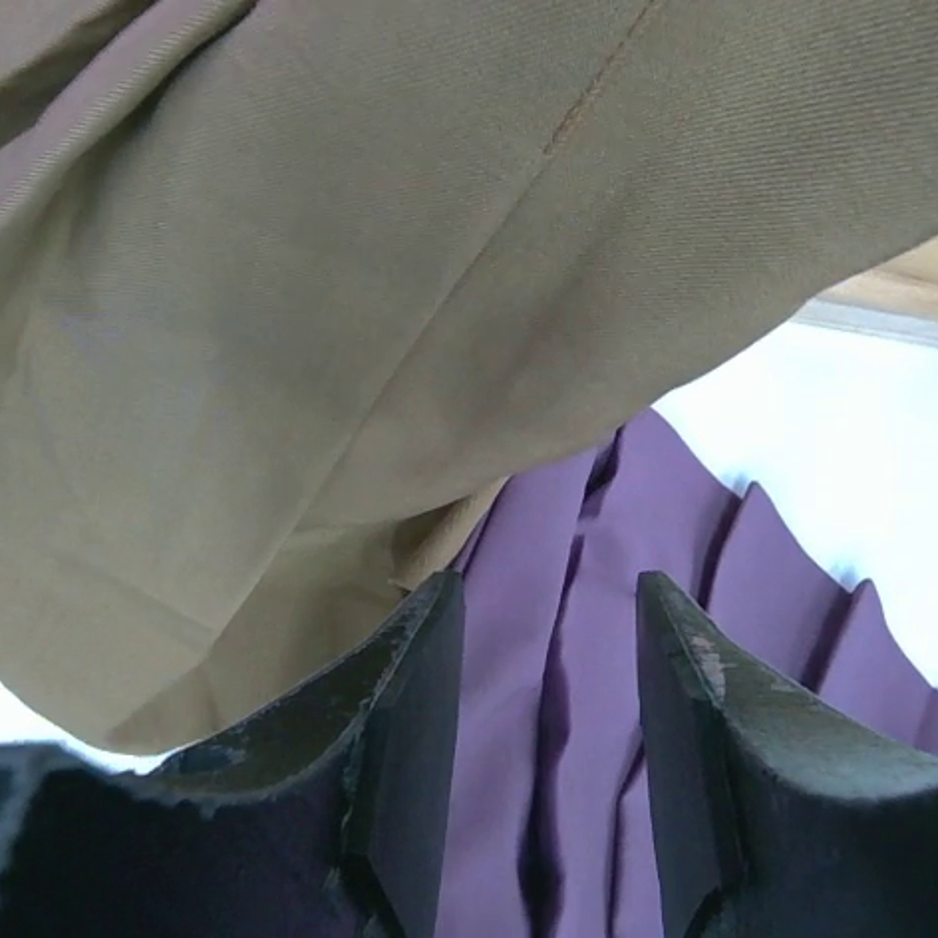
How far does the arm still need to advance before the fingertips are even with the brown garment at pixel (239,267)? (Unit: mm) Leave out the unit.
47

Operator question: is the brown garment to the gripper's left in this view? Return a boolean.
true

